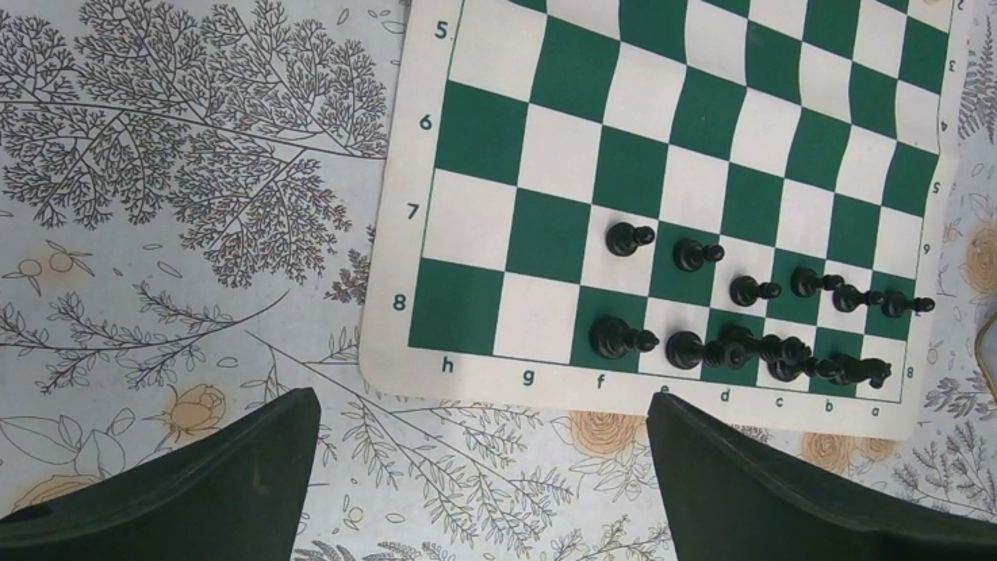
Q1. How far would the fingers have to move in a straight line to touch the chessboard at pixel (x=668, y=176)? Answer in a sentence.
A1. The separation between the fingertips and the chessboard measures 0.181 m.

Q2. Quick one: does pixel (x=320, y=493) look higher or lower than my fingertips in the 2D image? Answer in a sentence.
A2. In the 2D image, pixel (x=320, y=493) appears lower than the fingertips.

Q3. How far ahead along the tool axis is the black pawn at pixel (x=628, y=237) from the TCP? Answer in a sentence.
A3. Along the tool axis, the black pawn at pixel (x=628, y=237) sits beyond the tool tip by 0.121 m.

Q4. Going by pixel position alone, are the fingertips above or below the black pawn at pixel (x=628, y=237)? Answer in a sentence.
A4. In the picture, the fingertips are below the black pawn at pixel (x=628, y=237).

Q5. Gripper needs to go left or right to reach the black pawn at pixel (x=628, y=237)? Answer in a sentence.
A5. Compared with the jaws, the black pawn at pixel (x=628, y=237) is off to the right.

